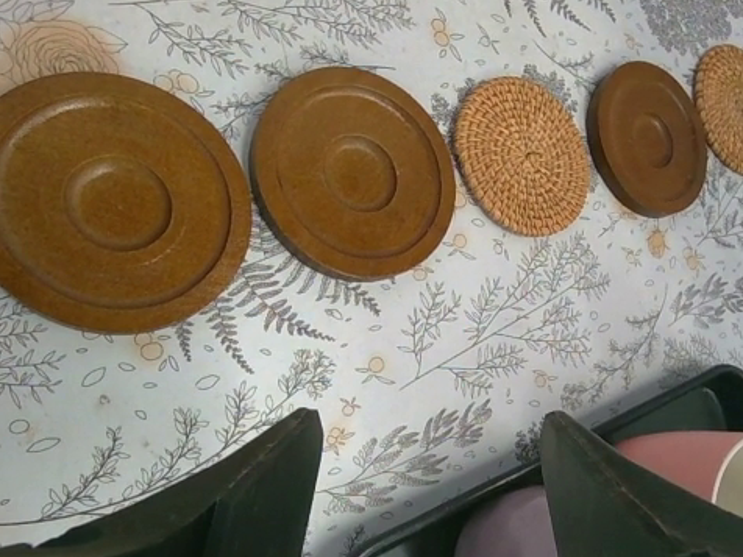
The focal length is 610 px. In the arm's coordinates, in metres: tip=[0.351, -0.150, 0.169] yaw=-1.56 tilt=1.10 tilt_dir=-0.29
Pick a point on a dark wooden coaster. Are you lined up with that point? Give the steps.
Dark wooden coaster: pixel (102, 197)
Going straight down, the gripper lands at: (264, 425)
Error right in the image ≈ -0.074 m
Error up in the image ≈ 0.093 m
Image right, in the arm's axes = (cos(yaw), sin(yaw)) = (cos(-1.56), sin(-1.56)) = (0.011, -1.000)
Image up, in the arm's axes = (-sin(yaw), cos(yaw)) = (1.000, 0.011)
Move = error right × image right + error up × image up = -0.074 × (0.011, -1.000) + 0.093 × (1.000, 0.011) = (0.092, 0.075) m
Target = tip + move = (0.351, -0.150) + (0.092, 0.075) = (0.443, -0.075) m
Length of the move = √(0.092² + 0.075²) = 0.119 m
Lined up (within 0.02 m)? 0.119 ≥ 0.02, so no
